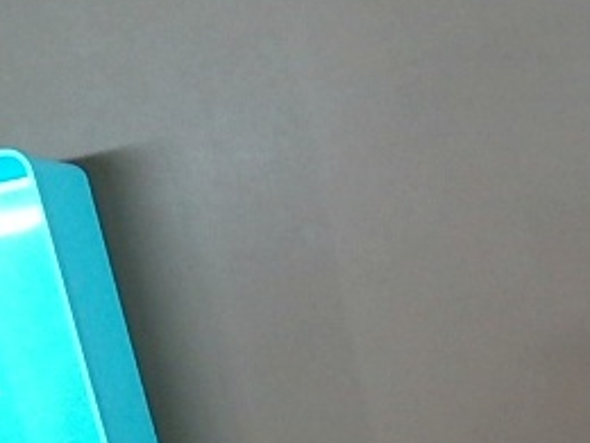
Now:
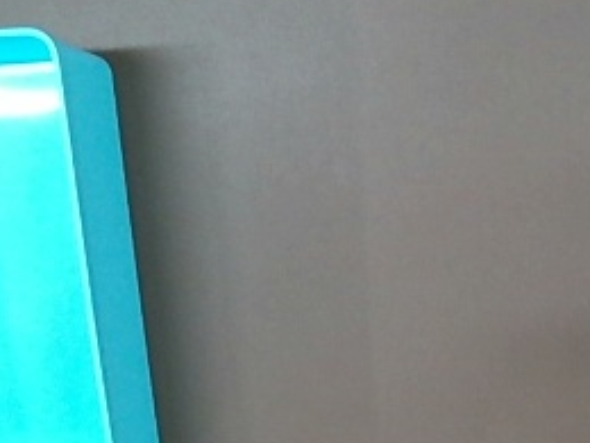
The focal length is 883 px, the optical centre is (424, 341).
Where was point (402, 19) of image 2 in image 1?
[346, 87]
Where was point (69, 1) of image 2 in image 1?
[39, 119]
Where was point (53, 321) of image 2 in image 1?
[64, 416]
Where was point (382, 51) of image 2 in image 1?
[331, 119]
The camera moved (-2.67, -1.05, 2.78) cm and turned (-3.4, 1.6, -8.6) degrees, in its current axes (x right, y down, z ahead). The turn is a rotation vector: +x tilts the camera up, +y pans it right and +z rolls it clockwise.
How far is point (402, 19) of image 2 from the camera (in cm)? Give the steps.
In image 1: (346, 87)
Lens distortion: small
Without the rotation = (346, 87) rotated by (3.4, -1.6, 8.6) degrees = (363, 18)
Disparity in x = 363 - 402 = -39 px
Pixels from centre = 363 - 424 = -61 px
Depth = (focal length × move right - pixels from centre × move ahead) / disparity = (883 × (-2.67) - (-61) × 2.78) / (-39) = (-2357.61 - (-169.58)) / (-39) = -2188.03 / (-39) = 56.1 cm
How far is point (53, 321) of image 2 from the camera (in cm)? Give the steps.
In image 1: (64, 416)
Lens distortion: small
Without the rotation = (64, 416) rotated by (3.4, -1.6, 8.6) degrees = (32, 307)
Disparity in x = 32 - 53 = -21 px
Pixels from centre = 32 - 424 = -392 px
Depth = (focal length × move right - pixels from centre × move ahead) / disparity = (883 × (-2.67) - (-392) × 2.78) / (-21) = (-2357.61 - (-1089.76)) / (-21) = -1267.85 / (-21) = 60.4 cm
